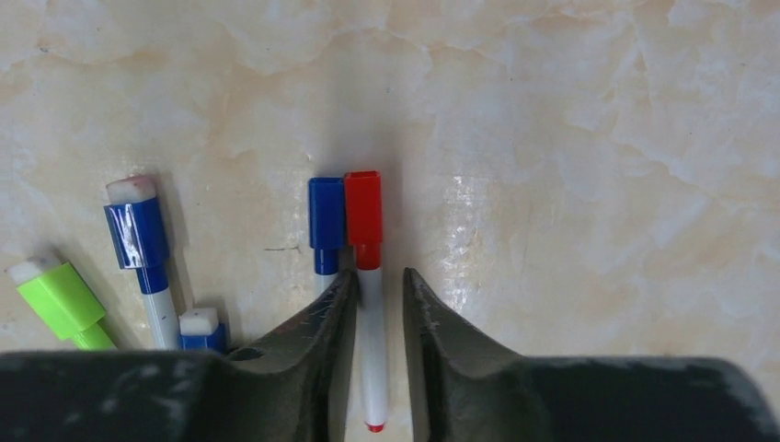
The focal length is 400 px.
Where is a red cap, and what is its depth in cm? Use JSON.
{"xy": [362, 216], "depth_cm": 13.4}
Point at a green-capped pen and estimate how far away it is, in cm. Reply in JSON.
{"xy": [60, 295], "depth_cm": 13.7}
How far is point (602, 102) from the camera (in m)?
0.14
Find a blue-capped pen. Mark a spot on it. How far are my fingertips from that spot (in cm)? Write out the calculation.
Where the fingertips would meet: at (379, 278), depth: about 14.9 cm
Blue-capped pen: at (325, 214), depth: about 13.2 cm
Forward = object depth - fingertip depth = 13.2 - 14.9 = -1.7 cm
Right of the fingertips: about -1.8 cm
Down from the fingertips: about -2.4 cm
Straight-line distance = sqrt(forward^2 + right^2 + down^2) = sqrt((-1.7)^2 + (-1.8)^2 + (-2.4)^2) = 3.4 cm
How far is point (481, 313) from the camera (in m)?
0.16
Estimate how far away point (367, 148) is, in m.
0.14
